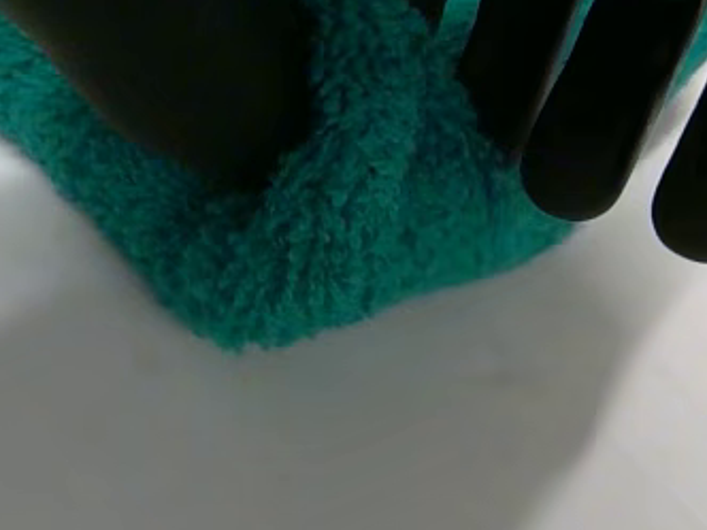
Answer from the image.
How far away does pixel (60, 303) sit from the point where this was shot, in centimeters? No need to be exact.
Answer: 12 centimeters
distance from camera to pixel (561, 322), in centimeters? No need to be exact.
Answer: 16 centimeters
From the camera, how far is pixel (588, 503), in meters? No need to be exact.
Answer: 0.13 meters
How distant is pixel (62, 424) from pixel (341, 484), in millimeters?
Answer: 37 millimeters
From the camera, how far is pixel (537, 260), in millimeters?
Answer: 165 millimeters
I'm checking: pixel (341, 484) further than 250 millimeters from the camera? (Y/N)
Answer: N
